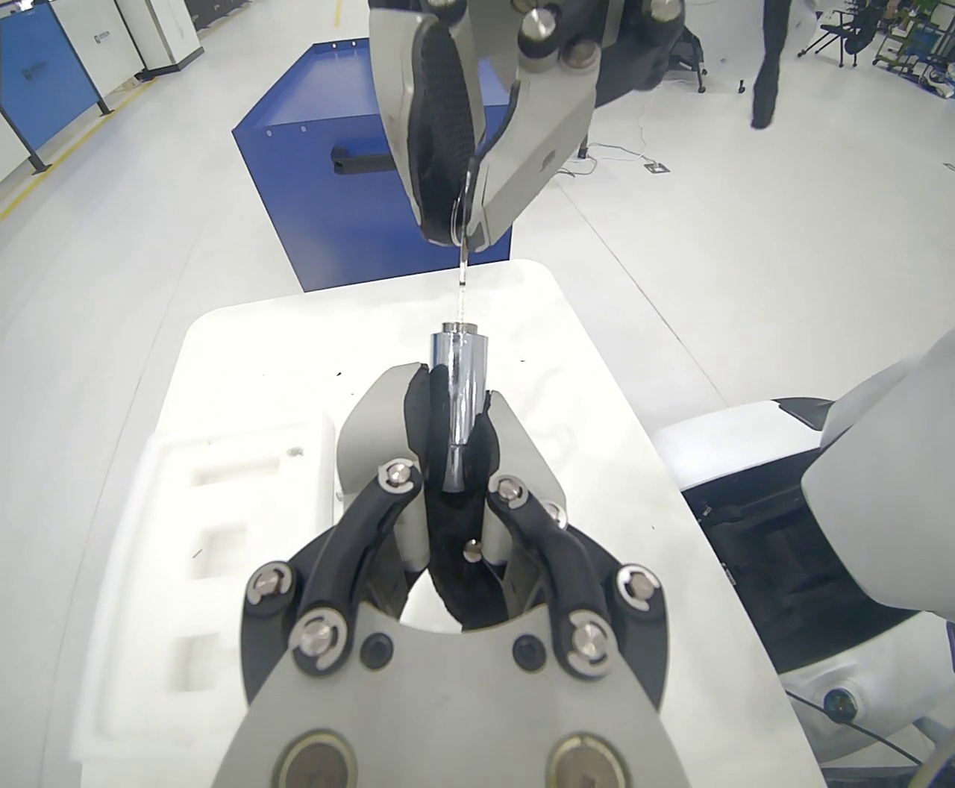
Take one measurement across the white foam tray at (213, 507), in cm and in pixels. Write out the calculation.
True span ≈ 28.9 cm
Edges: (149, 756), (256, 430)
Apparent span = √((256 - 149)² + (756 - 430)²) = 343 px
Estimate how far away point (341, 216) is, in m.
0.58
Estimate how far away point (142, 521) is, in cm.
34.5
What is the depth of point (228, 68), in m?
3.92
